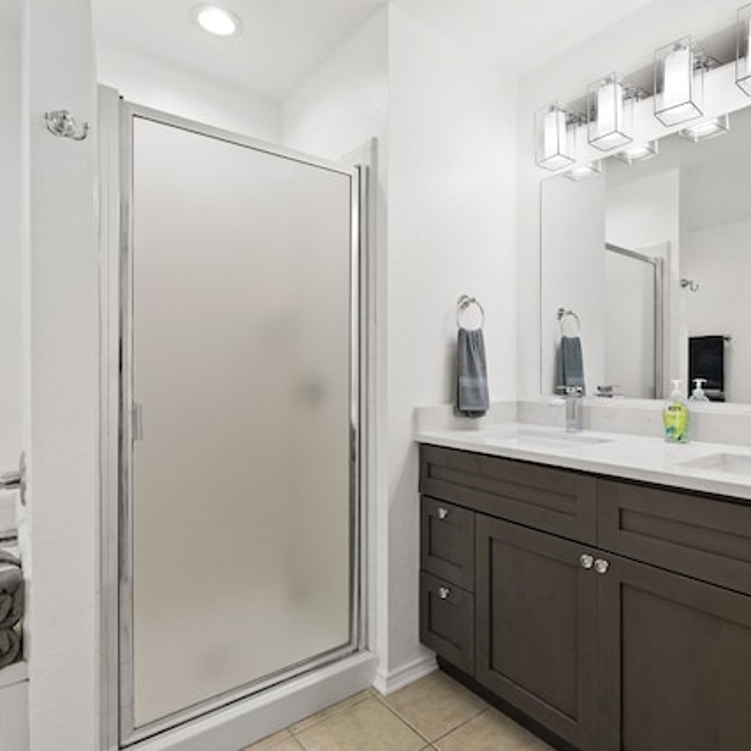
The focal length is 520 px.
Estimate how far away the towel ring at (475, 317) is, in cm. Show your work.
Edge pixels: (469, 294), (469, 330)
Real size: about 14.9 cm
Size in the image = 330 - 294 = 36 px
Depth = focal length * real size / size in the image = 520 * 14.9 / 36 = 215.2 cm
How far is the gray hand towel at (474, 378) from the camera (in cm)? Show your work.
Edge pixels: (472, 329), (472, 417)
Real size: about 35.6 cm
Size in the image = 417 - 329 = 88 px
Depth = focal length * real size / size in the image = 520 * 35.6 / 88 = 210.4 cm
